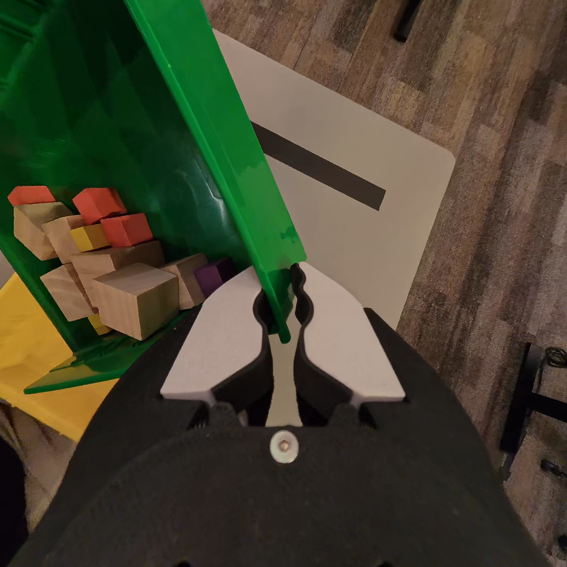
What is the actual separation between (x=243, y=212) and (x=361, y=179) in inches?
17.85

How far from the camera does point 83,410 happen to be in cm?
36.9

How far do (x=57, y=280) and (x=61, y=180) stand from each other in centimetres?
9.1

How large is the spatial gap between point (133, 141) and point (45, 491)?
585 millimetres

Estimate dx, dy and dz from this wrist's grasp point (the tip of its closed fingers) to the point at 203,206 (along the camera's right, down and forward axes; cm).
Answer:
(-6.6, -5.3, 5.1)

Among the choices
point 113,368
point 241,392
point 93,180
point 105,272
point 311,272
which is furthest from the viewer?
point 93,180

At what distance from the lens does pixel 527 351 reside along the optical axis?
48.81 inches

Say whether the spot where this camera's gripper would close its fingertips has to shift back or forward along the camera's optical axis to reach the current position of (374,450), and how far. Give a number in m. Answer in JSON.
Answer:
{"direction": "back", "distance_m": 0.095}

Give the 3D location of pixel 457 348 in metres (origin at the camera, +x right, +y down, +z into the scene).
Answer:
(0.893, 0.333, 1.222)

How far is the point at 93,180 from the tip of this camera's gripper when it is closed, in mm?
200

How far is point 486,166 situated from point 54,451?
202.0 cm

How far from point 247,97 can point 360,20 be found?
4.779 feet

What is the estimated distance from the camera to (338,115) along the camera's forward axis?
0.485 m

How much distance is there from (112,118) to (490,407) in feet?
5.745

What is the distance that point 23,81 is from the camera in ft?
0.533

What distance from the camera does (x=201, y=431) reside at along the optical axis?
51 mm

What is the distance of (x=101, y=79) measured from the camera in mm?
168

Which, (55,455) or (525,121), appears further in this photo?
(525,121)

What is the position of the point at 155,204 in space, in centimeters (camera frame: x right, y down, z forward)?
(-11.0, -6.8, 20.6)

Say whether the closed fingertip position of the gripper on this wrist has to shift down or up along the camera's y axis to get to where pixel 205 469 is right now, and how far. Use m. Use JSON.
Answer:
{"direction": "down", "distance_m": 0.046}

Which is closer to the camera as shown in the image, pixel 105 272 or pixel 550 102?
pixel 105 272

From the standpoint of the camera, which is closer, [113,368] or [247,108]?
[113,368]

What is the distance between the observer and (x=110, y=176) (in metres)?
0.205

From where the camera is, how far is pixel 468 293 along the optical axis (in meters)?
1.256

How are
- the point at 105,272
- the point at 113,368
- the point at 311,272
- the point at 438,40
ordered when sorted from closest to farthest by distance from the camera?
the point at 311,272 → the point at 113,368 → the point at 105,272 → the point at 438,40

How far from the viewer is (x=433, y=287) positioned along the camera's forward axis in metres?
1.235

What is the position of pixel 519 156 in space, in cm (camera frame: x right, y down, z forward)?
(135.1, -72.8, 136.1)
